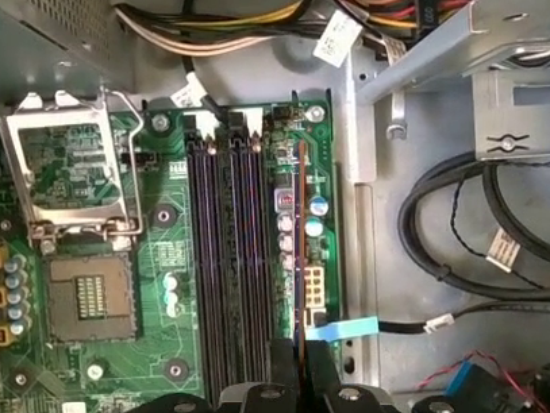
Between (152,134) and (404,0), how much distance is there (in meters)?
0.125

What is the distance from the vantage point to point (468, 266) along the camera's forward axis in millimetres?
268

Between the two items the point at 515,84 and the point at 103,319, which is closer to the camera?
the point at 515,84

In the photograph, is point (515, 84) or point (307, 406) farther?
point (515, 84)

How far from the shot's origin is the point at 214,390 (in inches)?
9.83

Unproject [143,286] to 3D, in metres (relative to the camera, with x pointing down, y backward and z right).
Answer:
(0.038, -0.251, -0.062)

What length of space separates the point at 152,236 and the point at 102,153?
4.5 cm

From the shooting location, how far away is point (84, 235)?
0.247 metres

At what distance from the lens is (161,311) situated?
25.2 centimetres

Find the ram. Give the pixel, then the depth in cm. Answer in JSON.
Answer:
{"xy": [302, 356], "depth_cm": 16.1}

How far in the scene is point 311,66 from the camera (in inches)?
10.17

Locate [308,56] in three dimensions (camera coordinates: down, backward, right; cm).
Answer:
(-7.2, -25.8, 1.6)

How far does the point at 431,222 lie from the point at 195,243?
0.118 m

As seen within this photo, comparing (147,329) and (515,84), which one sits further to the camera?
(147,329)

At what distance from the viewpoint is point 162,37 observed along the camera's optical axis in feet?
0.776

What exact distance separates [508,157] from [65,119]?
0.589 ft

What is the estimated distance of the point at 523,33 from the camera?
0.479 feet

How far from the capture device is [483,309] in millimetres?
255
